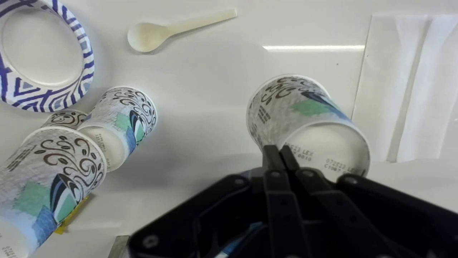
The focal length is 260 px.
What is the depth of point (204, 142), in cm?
42.9
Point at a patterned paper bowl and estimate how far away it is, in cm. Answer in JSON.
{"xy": [35, 94], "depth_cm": 36.0}
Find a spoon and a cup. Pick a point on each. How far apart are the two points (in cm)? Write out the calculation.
Spoon: at (147, 34), depth ≈ 34.7 cm
Cup: at (118, 124), depth ≈ 30.2 cm
Offset in the image plane ≈ 12.1 cm
Depth offset = 34.7 - 30.2 = 4.5 cm
Total distance = sqrt(offset in the image plane^2 + depth offset^2) = sqrt(12.1^2 + 4.5^2) = 12.9 cm
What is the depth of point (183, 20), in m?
0.349
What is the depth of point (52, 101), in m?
0.353
